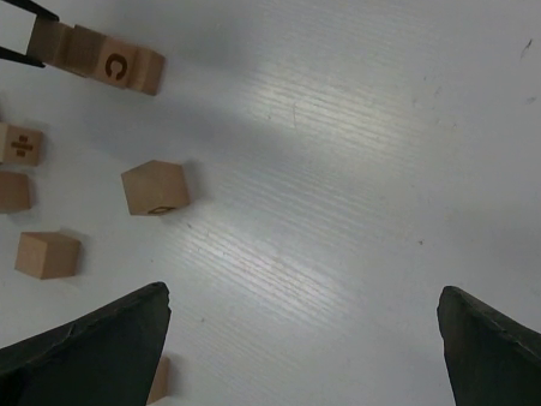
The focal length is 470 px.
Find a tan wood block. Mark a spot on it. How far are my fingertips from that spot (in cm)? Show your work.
Where the fingertips would meet: pixel (302, 295), depth ≈ 14.9 cm
Tan wood block: pixel (4, 143), depth ≈ 35.8 cm
Ahead = object depth - fingertip depth = 35.8 - 14.9 = 20.9 cm
Right of the fingertips ≈ -23.7 cm
Down from the fingertips ≈ -9.0 cm
Distance = √(ahead² + right² + down²) = √(20.9² + (-23.7)² + (-9.0)²) = 32.9 cm
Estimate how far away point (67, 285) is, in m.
0.378
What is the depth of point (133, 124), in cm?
35.2
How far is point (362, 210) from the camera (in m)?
0.293
